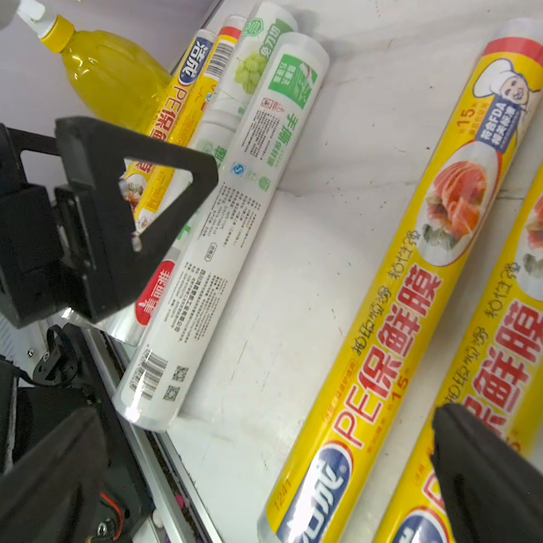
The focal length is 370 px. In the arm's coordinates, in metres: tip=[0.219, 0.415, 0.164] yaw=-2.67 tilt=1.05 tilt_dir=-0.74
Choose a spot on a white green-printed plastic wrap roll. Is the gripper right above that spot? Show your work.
White green-printed plastic wrap roll: pixel (160, 372)
Spot straight below the gripper: (389, 426)
Error right in the image ≈ -0.160 m
Error up in the image ≈ 0.031 m
Image right, in the arm's axes = (cos(yaw), sin(yaw)) = (cos(-2.67), sin(-2.67)) = (-0.891, -0.454)
Image up, in the arm's axes = (-sin(yaw), cos(yaw)) = (0.454, -0.891)
Move = error right × image right + error up × image up = -0.160 × (-0.891, -0.454) + 0.031 × (0.454, -0.891) = (0.157, 0.045) m
New position = tip + move = (0.219, 0.415) + (0.157, 0.045) = (0.376, 0.460) m
Distance to move = √(0.157² + 0.045²) = 0.163 m
Lined up (within 0.02 m)? 0.163 ≥ 0.02, so no
